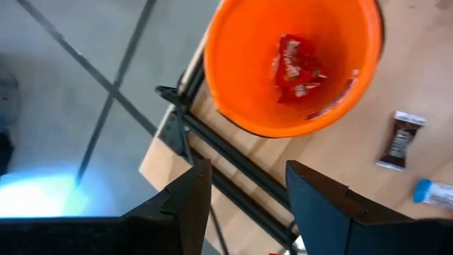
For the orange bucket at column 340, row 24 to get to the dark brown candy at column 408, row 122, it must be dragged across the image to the right.
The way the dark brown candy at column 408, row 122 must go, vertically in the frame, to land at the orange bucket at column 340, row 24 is up.
